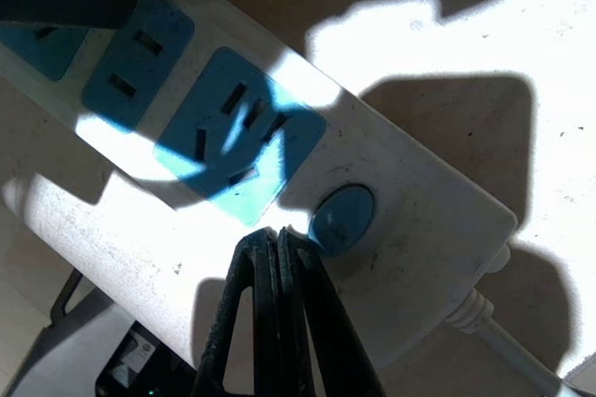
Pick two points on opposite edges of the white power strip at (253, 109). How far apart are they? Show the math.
Physical size ≈ 5.4 cm
Edges: (177, 211), (295, 53)
Size in the image = √((295 - 177)² + (211 - 53)²) = 197 px
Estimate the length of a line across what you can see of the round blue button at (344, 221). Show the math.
Physical size ≈ 1.4 cm
Edges: (324, 200), (361, 238)
Size in the image = √((361 - 324)² + (238 - 200)²) = 53 px
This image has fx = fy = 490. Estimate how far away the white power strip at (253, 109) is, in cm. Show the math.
Distance = focal length × physical size / size in the image = 490 × 5.4 / 197 = 13.4 cm
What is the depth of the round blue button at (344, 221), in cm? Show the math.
Distance = focal length × physical size / size in the image = 490 × 1.4 / 53 = 12.9 cm
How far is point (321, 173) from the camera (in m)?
0.124
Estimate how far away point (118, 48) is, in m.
0.131
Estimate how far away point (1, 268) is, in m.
0.910
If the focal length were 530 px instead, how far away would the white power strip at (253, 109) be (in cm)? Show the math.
Distance = focal length × physical size / size in the image = 530 × 5.4 / 197 = 14.5 cm
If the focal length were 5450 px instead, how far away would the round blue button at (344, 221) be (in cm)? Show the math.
Distance = focal length × physical size / size in the image = 5450 × 1.4 / 53 = 144.0 cm
